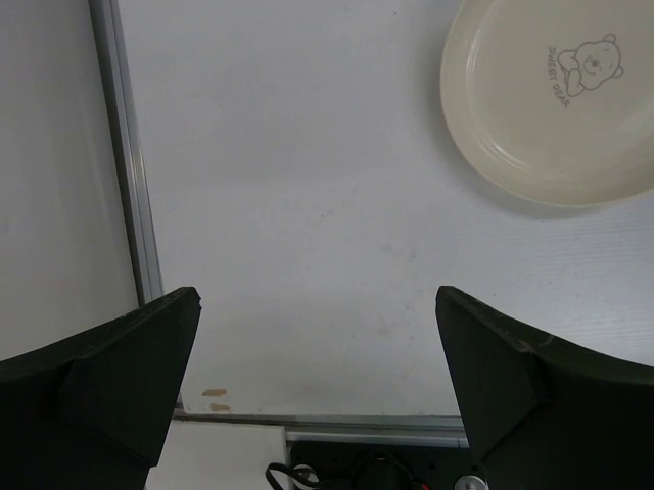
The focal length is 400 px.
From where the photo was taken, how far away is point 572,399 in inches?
2.56

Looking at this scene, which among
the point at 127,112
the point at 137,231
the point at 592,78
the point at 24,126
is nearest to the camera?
the point at 592,78

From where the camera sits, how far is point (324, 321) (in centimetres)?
41.1

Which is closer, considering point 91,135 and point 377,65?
point 377,65

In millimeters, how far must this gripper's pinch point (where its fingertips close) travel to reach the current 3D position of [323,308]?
264

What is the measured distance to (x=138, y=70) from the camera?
17.09 inches

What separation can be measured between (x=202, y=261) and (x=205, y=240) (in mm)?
24

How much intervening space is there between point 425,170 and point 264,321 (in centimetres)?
22.6

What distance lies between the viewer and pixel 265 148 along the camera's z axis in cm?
40.6

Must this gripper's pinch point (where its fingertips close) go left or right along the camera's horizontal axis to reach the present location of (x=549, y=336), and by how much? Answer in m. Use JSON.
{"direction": "right", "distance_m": 0.058}

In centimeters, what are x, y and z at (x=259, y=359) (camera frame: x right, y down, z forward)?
(-7.7, 11.9, 43.5)

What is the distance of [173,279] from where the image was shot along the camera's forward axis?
45.2 centimetres

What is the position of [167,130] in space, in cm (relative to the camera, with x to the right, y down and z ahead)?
(-17.7, -13.1, 43.3)

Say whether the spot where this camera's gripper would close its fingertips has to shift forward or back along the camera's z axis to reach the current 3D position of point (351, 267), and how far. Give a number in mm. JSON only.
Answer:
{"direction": "forward", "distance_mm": 248}

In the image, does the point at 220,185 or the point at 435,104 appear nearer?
the point at 435,104

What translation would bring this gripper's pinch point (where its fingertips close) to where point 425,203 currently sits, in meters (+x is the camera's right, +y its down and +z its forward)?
(0.095, -0.060, 0.223)

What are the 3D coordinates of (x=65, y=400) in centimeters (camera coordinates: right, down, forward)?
(-5.1, 2.9, 7.7)

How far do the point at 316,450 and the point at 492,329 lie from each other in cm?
38.7

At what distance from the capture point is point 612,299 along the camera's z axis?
1.121 ft

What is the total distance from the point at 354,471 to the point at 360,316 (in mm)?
151

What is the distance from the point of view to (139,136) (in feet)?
1.467

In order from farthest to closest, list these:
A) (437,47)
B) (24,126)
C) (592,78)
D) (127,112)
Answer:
1. (127,112)
2. (24,126)
3. (437,47)
4. (592,78)

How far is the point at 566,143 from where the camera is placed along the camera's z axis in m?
0.321

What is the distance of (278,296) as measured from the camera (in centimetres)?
42.1

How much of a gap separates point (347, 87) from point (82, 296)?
1.212 ft

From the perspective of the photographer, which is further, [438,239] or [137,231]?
[137,231]

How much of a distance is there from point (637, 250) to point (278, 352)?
0.346 m
